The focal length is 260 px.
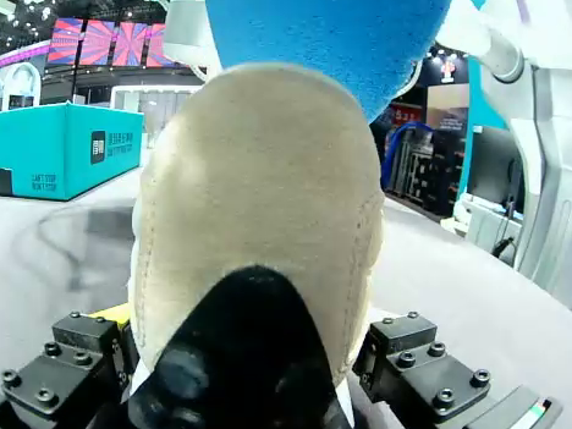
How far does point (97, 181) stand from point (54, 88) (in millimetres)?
6506

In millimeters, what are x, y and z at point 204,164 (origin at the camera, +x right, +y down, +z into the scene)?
(-19, -12, 59)

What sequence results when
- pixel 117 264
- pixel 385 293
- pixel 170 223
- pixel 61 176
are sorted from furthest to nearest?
pixel 61 176
pixel 385 293
pixel 117 264
pixel 170 223

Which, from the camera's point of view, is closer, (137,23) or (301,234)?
(301,234)

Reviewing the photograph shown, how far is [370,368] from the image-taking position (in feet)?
0.272

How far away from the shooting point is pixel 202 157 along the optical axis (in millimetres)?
60

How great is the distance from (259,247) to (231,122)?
0.031m

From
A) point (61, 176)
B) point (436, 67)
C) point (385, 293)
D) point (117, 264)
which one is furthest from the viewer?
point (436, 67)

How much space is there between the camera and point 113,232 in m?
0.216

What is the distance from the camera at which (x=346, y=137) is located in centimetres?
6.4

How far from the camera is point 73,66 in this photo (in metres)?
3.592

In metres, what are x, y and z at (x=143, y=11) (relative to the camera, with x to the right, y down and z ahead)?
(-3.087, -4.703, 3.875)

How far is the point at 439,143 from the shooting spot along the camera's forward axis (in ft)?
12.908

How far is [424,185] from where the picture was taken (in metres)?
4.207

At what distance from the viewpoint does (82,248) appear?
17.4 centimetres

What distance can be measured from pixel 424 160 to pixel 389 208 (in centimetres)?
451.0

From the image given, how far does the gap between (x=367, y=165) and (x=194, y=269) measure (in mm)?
51

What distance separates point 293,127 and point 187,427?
7.8 centimetres

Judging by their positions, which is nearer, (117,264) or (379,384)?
(379,384)

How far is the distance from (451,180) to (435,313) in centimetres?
449.2

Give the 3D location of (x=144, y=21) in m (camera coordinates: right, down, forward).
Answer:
(-3.060, -4.453, 4.010)

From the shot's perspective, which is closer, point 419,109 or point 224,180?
point 224,180

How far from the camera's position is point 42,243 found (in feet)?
0.520
